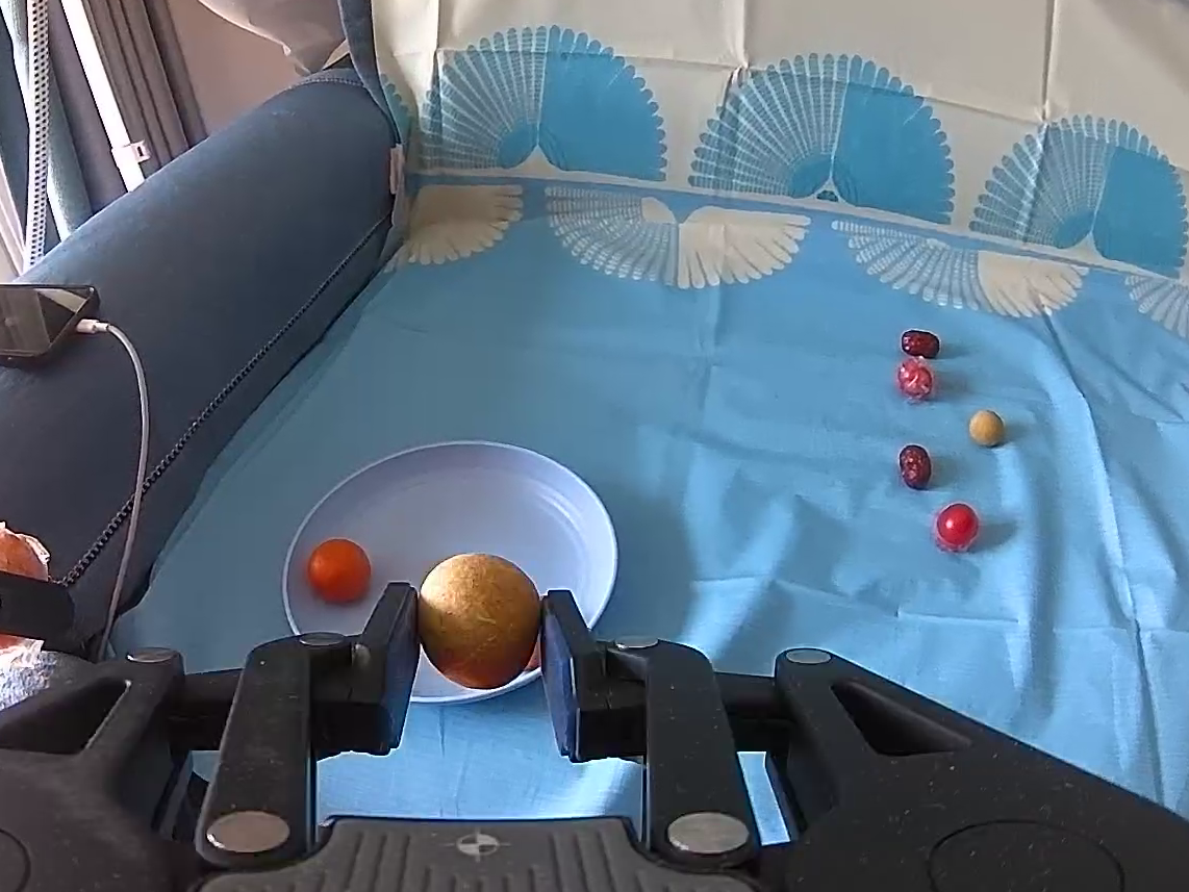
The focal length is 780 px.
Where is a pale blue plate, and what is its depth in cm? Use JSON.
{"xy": [414, 508], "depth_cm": 50.4}
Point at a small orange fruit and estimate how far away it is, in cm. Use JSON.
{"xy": [339, 569], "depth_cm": 44.6}
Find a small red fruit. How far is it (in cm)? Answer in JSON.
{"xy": [958, 523], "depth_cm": 40.9}
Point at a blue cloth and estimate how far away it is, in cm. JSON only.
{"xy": [1126, 620], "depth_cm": 34.2}
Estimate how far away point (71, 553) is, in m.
0.431
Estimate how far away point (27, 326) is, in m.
0.450
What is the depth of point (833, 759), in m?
0.068
